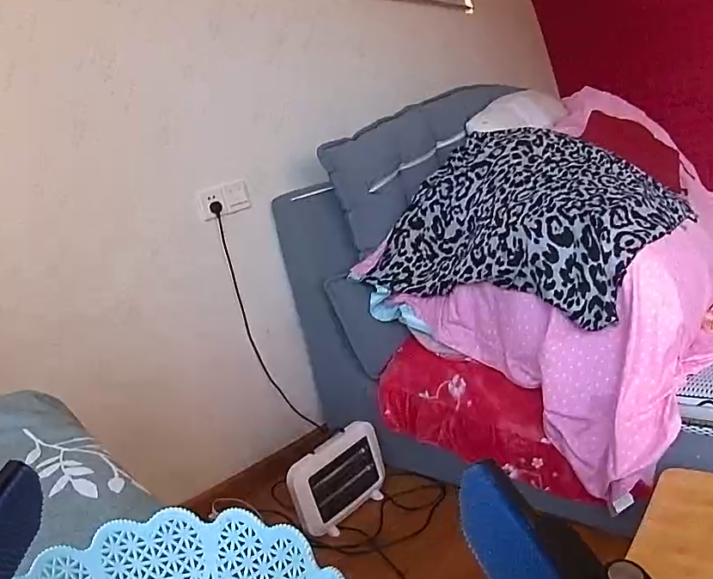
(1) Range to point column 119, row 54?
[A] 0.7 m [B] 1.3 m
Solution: [B]
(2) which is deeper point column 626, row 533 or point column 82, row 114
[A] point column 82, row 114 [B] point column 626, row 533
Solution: [A]
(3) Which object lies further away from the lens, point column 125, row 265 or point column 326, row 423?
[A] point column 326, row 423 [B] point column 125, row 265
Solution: [A]
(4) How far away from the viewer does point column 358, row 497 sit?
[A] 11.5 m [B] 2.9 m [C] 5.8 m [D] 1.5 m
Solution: [D]
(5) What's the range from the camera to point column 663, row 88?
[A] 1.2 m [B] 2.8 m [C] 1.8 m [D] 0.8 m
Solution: [B]
